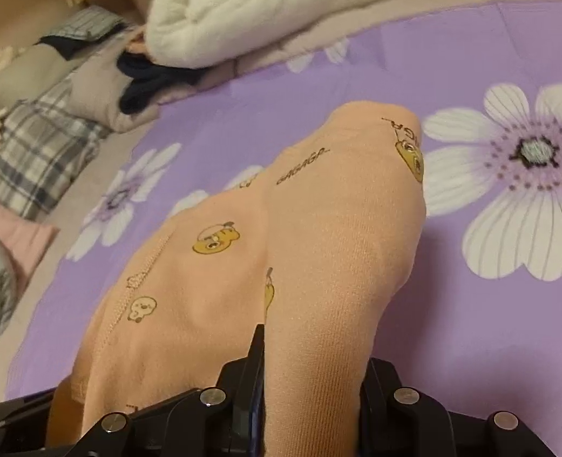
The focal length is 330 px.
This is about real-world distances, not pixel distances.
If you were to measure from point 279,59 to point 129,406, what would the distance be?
0.562 m

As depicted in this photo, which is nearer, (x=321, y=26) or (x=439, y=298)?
(x=439, y=298)

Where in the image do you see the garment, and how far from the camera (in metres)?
[288,245], 0.114 metres

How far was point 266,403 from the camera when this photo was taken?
0.078 metres

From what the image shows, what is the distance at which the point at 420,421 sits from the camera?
0.207 feet

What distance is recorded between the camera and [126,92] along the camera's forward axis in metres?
0.696

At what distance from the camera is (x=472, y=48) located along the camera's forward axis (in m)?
0.338

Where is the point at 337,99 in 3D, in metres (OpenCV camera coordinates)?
(0.071, -0.169, 0.410)

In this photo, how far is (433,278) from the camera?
7.96 inches

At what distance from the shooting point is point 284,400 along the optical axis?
0.076m

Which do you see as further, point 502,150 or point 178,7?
point 178,7

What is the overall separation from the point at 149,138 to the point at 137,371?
2.109 feet

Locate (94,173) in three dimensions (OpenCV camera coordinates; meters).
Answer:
(-0.461, -0.141, 0.723)

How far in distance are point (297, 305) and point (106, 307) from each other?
0.321ft

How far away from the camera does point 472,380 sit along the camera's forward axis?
0.148m

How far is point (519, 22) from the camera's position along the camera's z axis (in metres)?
0.294

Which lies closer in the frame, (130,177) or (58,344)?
(58,344)

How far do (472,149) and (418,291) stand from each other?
153 mm
